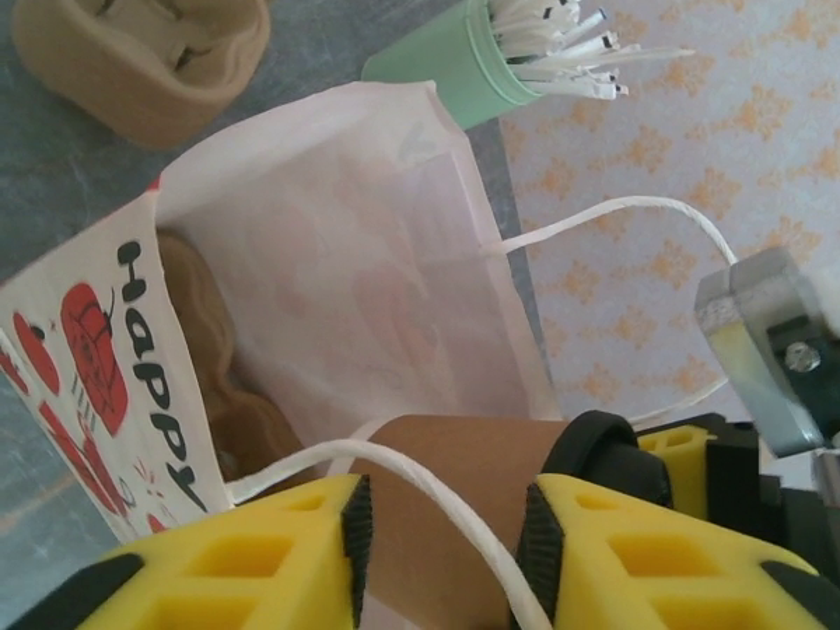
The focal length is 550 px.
1. How far do I shift left or right to line up with the mint-green cup at pixel (452, 52), in centimeters?
Approximately 0.2 cm to the right.
2. Is the bag at pixel (338, 217) found on the right side of the jaws from the camera's view? Yes or no?
no
3. What is the depth gap between the gripper fingertips and the mint-green cup at pixel (452, 52), along the approach direction only, in centimeters?
I'd say 43.4 cm.
4. How far is it, along the gripper's heading, from the fingertips to the bag at pixel (338, 217), in centimeters?
The bag at pixel (338, 217): 17.5 cm.
